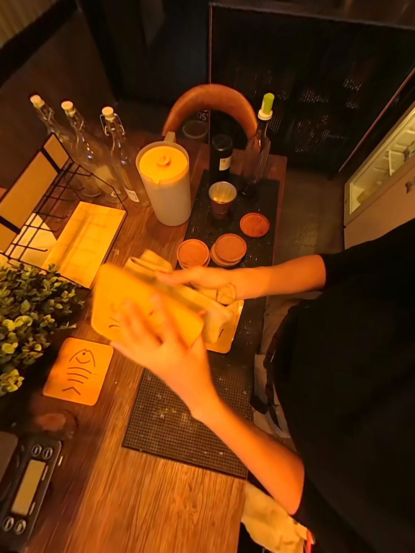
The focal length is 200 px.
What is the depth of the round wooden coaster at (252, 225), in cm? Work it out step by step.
Endpoints: (239, 225), (269, 225)
Physical span: about 10.4 cm
Span in the image = 269 - 239 = 30 px
Distance from the camera = focal length * physical span / span in the image = 200 * 10.4 / 30 = 69.3 cm
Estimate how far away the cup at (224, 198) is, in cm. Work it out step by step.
Endpoints: (222, 181), (222, 219)
Physical span: about 12.9 cm
Span in the image = 219 - 181 = 38 px
Distance from the camera = focal length * physical span / span in the image = 200 * 12.9 / 38 = 67.9 cm
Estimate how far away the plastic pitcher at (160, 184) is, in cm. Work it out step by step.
Endpoints: (152, 142), (184, 223)
Physical span: about 26.6 cm
Span in the image = sqrt((184 - 152)^2 + (223 - 142)^2) = 87 px
Distance from the camera = focal length * physical span / span in the image = 200 * 26.6 / 87 = 61.1 cm
